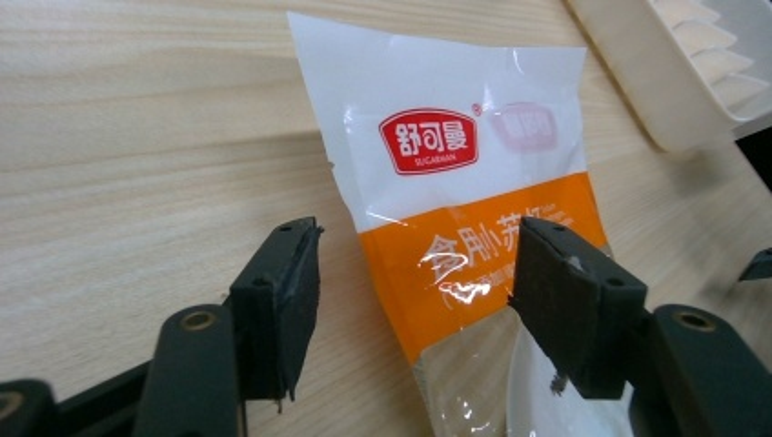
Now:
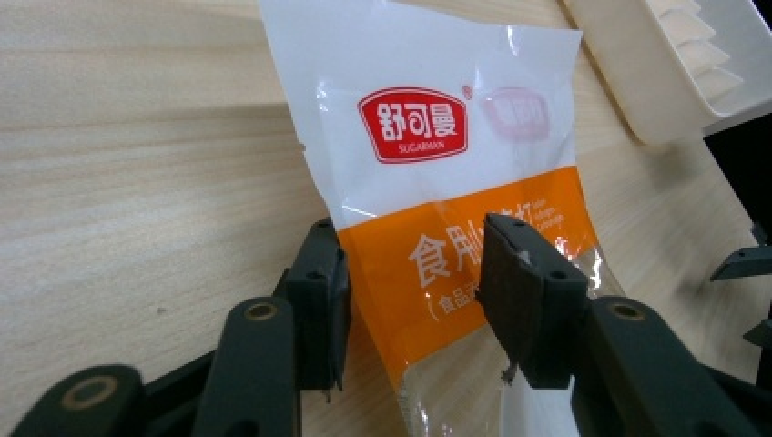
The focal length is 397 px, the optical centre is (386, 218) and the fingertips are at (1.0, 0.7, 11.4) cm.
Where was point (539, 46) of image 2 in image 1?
[545, 63]
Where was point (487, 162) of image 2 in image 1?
[496, 171]
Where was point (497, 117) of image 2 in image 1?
[506, 130]
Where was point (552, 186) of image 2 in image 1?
[562, 191]
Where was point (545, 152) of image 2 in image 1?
[554, 160]
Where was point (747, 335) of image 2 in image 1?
out of view
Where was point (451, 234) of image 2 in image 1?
[463, 234]
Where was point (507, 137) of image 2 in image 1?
[515, 148]
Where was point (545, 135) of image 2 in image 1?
[553, 145]
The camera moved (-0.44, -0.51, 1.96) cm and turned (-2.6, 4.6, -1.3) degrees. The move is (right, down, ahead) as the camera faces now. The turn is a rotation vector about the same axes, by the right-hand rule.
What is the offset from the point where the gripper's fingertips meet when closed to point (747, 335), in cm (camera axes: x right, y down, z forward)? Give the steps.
In image 1: out of view, so can't triangulate
Estimated depth ≈ 22.3 cm
Right of the camera ≈ 20.5 cm
Down from the camera ≈ 6.6 cm
From the fingertips = (right, down, depth) - fingertips = (20.5, 6.6, 22.3) - (1.0, 0.7, 11.4) = (19.5, 5.9, 10.9) cm
Would closing now pinch that exact spot? no
